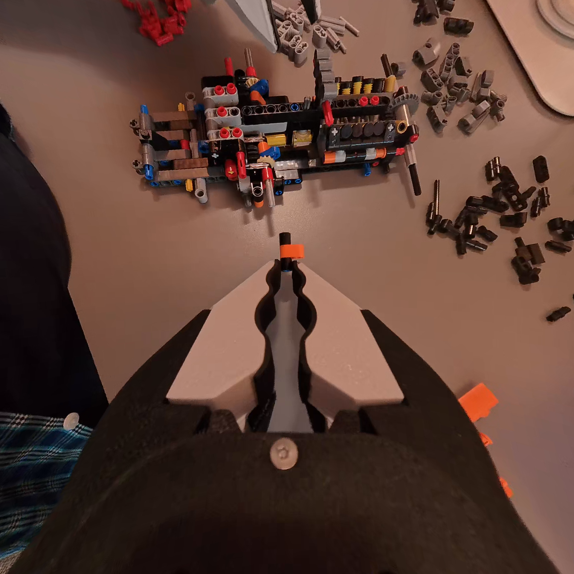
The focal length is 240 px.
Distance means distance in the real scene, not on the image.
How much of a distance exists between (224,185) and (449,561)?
0.204 meters

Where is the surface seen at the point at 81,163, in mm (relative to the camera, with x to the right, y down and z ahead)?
(-154, -92, 180)

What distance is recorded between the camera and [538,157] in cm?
20.2

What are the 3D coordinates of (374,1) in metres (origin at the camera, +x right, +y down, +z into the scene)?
(0.085, -0.277, 0.234)

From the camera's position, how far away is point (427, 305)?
0.573 ft

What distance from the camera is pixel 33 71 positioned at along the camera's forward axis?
193 mm

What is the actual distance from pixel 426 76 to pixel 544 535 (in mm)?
344

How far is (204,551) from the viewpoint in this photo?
0.124 feet

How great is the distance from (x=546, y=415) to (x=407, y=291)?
0.122m

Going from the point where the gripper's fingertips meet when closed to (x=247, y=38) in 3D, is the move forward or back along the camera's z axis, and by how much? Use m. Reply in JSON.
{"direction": "forward", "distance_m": 0.062}

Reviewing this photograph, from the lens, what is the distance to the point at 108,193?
177mm

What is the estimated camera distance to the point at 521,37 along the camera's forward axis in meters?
0.230

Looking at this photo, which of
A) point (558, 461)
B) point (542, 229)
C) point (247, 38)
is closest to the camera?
point (558, 461)

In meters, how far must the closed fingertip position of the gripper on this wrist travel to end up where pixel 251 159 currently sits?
0.076

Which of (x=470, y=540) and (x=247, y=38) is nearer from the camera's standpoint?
(x=470, y=540)

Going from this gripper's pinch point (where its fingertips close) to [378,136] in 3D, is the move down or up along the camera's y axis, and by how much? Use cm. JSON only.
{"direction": "up", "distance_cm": 9.1}

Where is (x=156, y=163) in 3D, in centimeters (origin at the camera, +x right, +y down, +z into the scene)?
(-9.4, -9.0, 17.4)

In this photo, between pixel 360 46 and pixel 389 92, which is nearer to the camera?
pixel 389 92

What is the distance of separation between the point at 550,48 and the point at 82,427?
1.658 feet

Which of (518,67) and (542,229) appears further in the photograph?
(518,67)

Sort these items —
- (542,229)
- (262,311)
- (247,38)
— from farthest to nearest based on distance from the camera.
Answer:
(247,38) > (542,229) > (262,311)

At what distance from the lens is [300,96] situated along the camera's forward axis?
0.675ft

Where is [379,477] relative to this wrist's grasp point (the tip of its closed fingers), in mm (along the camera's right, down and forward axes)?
(17, 51, -106)

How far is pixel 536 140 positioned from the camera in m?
0.211

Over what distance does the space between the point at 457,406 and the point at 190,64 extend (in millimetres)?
292

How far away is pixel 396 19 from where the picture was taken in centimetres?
23.0

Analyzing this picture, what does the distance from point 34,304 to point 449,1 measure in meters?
0.424
